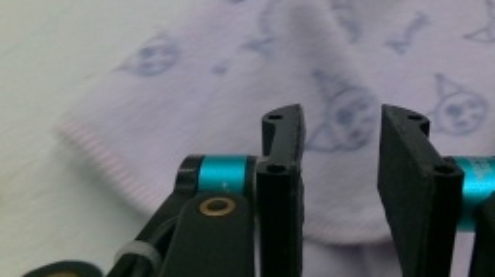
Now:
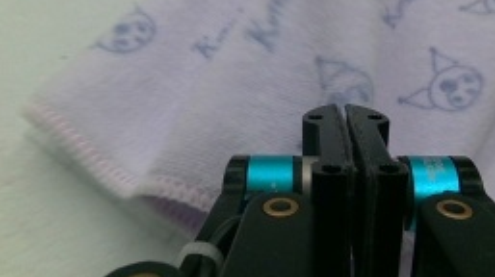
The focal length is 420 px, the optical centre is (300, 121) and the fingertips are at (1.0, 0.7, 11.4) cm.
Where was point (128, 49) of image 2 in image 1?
[153, 71]
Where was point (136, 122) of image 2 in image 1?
[160, 141]
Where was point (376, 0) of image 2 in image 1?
[385, 28]
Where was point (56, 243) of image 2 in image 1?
[83, 254]
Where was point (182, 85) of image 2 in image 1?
[203, 106]
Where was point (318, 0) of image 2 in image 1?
[324, 27]
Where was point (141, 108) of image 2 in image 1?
[165, 128]
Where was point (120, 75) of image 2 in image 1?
[146, 97]
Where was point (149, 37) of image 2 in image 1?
[173, 60]
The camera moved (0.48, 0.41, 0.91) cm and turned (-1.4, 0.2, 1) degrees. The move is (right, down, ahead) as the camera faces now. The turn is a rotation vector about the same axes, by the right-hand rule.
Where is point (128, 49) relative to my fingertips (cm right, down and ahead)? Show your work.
In image 1: (153, 71)
Lens distortion: small
Corrected for the turn = (153, 71) rotated by (1.4, -0.2, -1) degrees = (150, 63)
Shift in x = 150 - 128 = 22 px
Pixels from centre = 150 - 300 = -150 px
Depth = (focal length * move right - pixels from centre * move ahead) / shift = (420 * 0.48 - (-150) * 0.91) / 22 = (201.6 - (-136.5)) / 22 = 338.1 / 22 = 15.4 cm
Right of the camera = (x - centre x) * depth / focal length = (128 - 300) * 15.4 / 420 = -6.3 cm
Down from the camera = (y - centre y) * depth / focal length = (49 - 121) * 15.4 / 420 = -2.6 cm
From the fingertips = (right, down, depth) - fingertips = (-6.3, -2.6, 15.4) - (1.0, 0.7, 11.4) = (-7.3, -3.3, 4.0) cm
Would the fingertips close on that exact spot? no
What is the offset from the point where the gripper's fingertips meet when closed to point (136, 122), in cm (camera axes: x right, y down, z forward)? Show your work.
In image 1: (160, 141)
Lens distortion: small
Corrected for the turn = (160, 141) rotated by (1.4, -0.2, -1) degrees = (159, 133)
Shift in x = 159 - 136 = 23 px
Pixels from centre = 159 - 300 = -141 px
Depth = (focal length * move right - pixels from centre * move ahead) / shift = (420 * 0.48 - (-141) * 0.91) / 23 = (201.6 - (-128.31)) / 23 = 329.91 / 23 = 14.3 cm
Right of the camera = (x - centre x) * depth / focal length = (136 - 300) * 14.3 / 420 = -5.6 cm
Down from the camera = (y - centre y) * depth / focal length = (122 - 121) * 14.3 / 420 = 0.0 cm
From the fingertips = (right, down, depth) - fingertips = (-5.6, 0.0, 14.3) - (1.0, 0.7, 11.4) = (-6.6, -0.7, 2.9) cm
Would the fingertips close on that exact spot? no
